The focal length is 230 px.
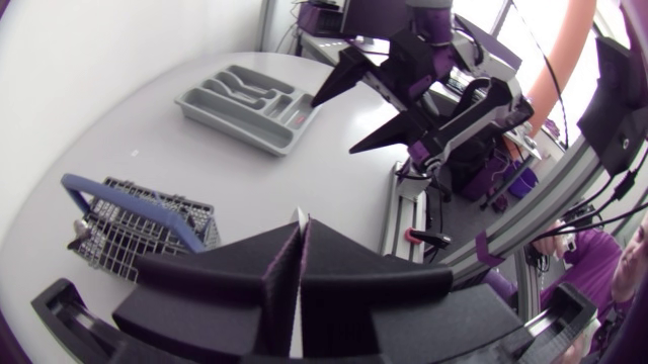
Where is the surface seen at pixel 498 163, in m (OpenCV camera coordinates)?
(1.354, -0.012, 1.291)

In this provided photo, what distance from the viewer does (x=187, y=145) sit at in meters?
0.508

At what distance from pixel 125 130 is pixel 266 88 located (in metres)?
0.476

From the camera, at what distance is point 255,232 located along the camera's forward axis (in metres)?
0.409

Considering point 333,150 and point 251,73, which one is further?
point 251,73

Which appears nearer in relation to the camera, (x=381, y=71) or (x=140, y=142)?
(x=381, y=71)

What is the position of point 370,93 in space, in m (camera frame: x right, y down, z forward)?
(0.230, -0.296, 0.900)

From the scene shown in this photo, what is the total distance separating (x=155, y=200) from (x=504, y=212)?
2.610 meters

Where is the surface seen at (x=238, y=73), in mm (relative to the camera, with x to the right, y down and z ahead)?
(-263, -318, 720)

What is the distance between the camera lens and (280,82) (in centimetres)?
70.4

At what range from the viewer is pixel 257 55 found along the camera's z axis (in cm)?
94.0

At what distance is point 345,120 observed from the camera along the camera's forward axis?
71.8cm

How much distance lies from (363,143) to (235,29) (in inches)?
45.69

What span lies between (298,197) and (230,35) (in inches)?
40.34

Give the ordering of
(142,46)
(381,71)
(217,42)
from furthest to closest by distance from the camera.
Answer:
(217,42) > (142,46) > (381,71)

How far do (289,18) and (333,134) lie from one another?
1.186 metres

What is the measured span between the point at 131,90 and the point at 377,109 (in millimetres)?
920

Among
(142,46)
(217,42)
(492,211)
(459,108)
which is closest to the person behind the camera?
(142,46)

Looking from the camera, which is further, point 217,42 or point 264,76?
point 217,42

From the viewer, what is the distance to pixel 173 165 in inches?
18.08

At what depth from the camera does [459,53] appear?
0.235 meters

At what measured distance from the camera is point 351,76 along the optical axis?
0.271 m

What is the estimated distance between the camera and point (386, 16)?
1.182 meters
